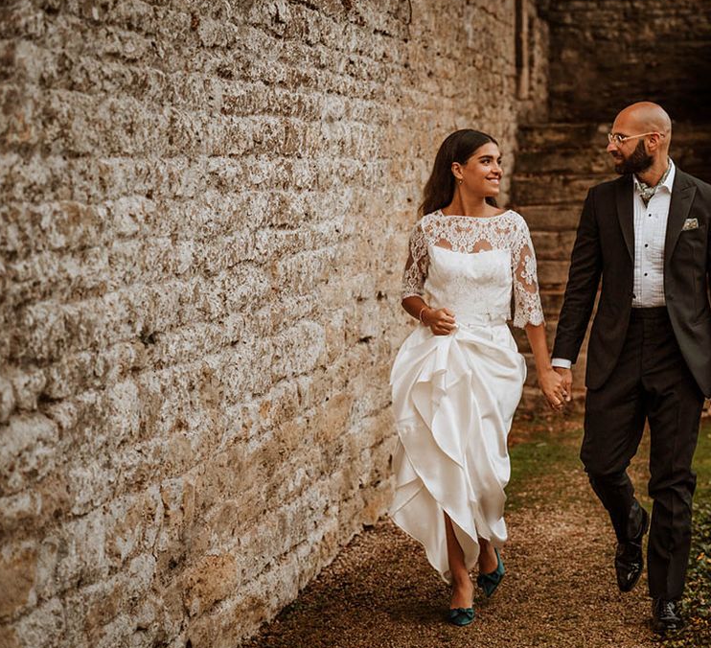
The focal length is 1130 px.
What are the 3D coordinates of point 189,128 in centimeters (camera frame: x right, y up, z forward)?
(-60, 70, 409)

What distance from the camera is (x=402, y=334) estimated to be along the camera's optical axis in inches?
271

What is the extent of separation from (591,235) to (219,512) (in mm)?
1929

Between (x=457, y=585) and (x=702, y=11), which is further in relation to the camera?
(x=702, y=11)

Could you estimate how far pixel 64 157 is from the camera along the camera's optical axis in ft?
11.0

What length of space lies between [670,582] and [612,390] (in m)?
0.80

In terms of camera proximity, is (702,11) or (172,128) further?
(702,11)

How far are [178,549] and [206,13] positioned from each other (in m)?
1.97

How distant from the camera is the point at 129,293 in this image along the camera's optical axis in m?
3.73

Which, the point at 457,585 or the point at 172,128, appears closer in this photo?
the point at 172,128

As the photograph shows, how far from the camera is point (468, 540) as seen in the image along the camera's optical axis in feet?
15.6

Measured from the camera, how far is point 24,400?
10.4ft

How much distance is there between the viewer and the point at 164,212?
394cm

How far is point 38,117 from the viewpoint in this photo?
3.19 m

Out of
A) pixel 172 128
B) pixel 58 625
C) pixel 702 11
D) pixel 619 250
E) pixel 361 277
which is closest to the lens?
pixel 58 625

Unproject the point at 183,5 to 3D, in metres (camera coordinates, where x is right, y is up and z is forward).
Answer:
(-0.61, 1.13, 4.01)

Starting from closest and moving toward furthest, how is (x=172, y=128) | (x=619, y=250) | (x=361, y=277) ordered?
(x=172, y=128) < (x=619, y=250) < (x=361, y=277)

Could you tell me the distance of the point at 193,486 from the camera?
4.21 metres

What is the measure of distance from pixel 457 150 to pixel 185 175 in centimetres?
141

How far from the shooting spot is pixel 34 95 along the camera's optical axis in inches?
125

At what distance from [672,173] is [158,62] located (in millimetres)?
2138

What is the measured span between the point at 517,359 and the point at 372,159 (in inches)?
69.8

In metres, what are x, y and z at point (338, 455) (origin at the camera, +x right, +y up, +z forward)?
(-0.09, -0.68, 5.85)
